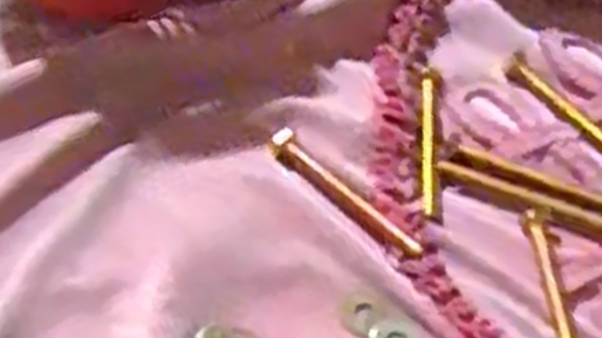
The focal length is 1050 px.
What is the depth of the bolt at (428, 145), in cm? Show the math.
Edges: (427, 69), (431, 221)
True span ≈ 8.7 cm
Span in pixels = √((431 − 427)² + (221 − 69)²) = 152 px
Depth = focal length × true span ÷ span in pixels = 1050 × 8.7 ÷ 152 = 60.1 cm
